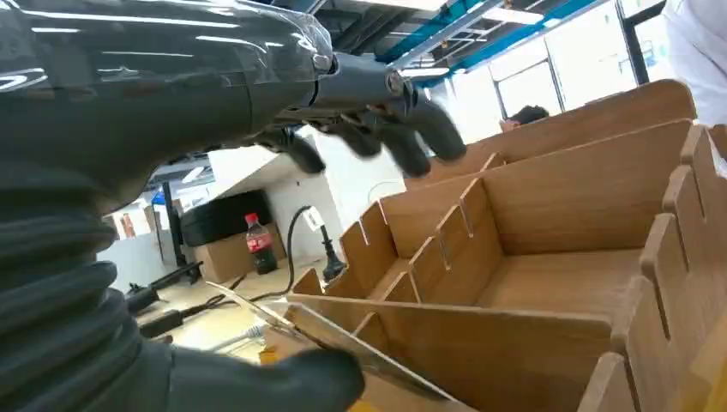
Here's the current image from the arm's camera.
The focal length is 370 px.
> How far away from the viewer does pixel (672,38) sit, in mm?
591 mm
> distance camera pixel (578,142)
Give it in mm.
196 mm
> What's the range from the camera to pixel (707,260), in mm?
121 mm
> From the camera's point of view, is pixel (382,272) more than 100 mm away? Reply YES or NO.
YES
> For this image, determine the depth of pixel (671,160). Give it in mm.
152 mm
> I'm wondering how far pixel (382,272) is from pixel (648,201). Give it in mm.
183 mm
> Looking at this photo, what's the depth of pixel (693,345), in mm?
110 mm
> Judging from the image, how far is pixel (672,38) from pixel (693,345), in mm?
697 mm
